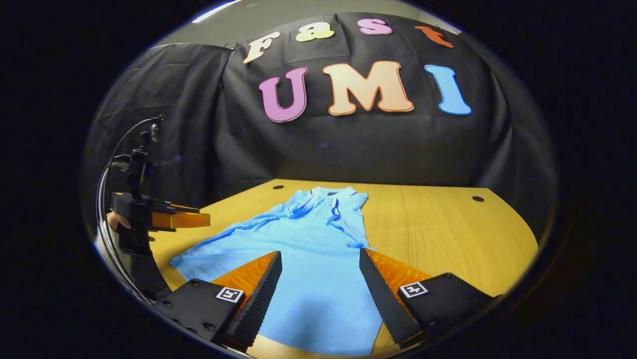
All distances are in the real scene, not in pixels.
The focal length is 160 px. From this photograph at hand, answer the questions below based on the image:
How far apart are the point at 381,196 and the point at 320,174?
1.071ft

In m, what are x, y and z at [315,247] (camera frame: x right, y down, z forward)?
(-0.006, 0.143, 0.299)

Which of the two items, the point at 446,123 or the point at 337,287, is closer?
the point at 337,287

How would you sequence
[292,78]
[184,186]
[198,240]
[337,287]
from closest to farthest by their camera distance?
[337,287]
[198,240]
[292,78]
[184,186]

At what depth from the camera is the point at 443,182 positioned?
0.533m

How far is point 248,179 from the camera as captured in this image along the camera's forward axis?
865mm

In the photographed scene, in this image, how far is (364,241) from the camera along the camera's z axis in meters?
0.280

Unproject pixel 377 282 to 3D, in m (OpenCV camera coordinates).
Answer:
(0.041, 0.077, 0.085)

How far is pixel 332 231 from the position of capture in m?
0.347

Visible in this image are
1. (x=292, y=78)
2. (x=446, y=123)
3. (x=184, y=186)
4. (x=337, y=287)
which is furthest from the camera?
(x=184, y=186)

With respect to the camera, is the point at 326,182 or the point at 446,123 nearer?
the point at 446,123

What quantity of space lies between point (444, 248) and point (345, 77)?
767 millimetres

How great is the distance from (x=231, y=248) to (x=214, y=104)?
0.985 meters

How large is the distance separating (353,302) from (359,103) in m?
0.709

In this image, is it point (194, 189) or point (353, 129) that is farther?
point (194, 189)

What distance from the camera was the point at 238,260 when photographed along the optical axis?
0.841 feet

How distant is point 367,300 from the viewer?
160mm

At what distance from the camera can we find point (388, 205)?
44.8 cm

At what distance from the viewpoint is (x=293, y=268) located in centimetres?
24.4

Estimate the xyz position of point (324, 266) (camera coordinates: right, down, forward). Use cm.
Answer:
(1.1, 16.2, 24.6)

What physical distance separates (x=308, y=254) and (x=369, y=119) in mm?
587

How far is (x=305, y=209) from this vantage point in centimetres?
44.7

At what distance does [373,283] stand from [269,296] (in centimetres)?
7.8
